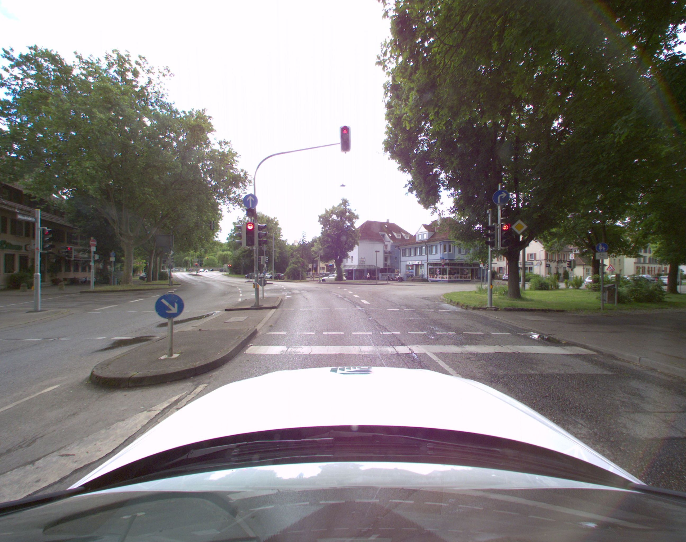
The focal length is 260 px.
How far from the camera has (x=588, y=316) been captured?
30.8ft

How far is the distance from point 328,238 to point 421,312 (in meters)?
32.1

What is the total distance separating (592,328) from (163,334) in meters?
11.5

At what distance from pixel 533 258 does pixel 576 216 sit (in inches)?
1393

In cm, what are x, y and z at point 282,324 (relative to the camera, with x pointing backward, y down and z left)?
(-726, 154, 185)

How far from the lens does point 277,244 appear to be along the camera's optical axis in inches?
2839

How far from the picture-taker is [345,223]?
37.0m

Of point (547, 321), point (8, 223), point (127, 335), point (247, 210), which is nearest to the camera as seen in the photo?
point (127, 335)

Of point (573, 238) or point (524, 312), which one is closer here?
point (524, 312)

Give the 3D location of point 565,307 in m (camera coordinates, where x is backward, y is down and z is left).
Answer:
(-11.39, 1.65, -9.69)

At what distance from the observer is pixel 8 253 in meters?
21.1

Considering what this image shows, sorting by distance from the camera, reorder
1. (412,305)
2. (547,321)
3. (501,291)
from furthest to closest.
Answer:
(501,291) > (412,305) > (547,321)

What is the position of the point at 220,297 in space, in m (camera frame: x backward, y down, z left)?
(-16.11, 1.70, 7.96)

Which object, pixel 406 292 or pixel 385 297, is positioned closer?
pixel 385 297

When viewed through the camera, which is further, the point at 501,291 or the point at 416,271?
the point at 416,271

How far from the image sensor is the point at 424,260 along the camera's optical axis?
4805 centimetres

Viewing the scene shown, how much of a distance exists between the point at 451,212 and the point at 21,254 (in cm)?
3575

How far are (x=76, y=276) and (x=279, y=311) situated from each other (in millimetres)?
36567

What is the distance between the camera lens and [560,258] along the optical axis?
170ft

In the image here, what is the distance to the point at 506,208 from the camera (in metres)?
13.9

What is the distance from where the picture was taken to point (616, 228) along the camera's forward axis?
25.6 metres

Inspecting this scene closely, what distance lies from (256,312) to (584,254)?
2909cm

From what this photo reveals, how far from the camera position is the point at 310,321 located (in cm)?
764
